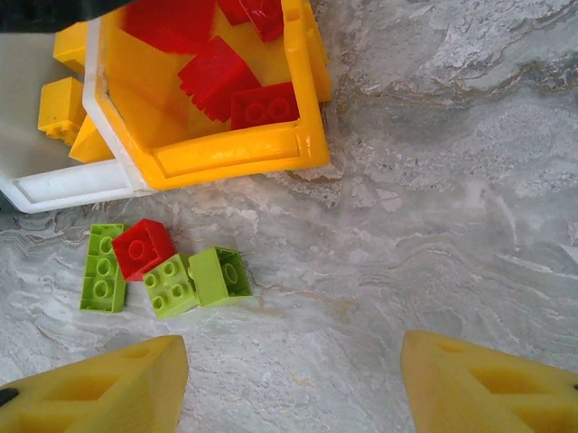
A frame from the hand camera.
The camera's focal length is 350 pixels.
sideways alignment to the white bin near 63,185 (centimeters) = 16.0 left
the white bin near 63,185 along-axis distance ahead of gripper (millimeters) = 164
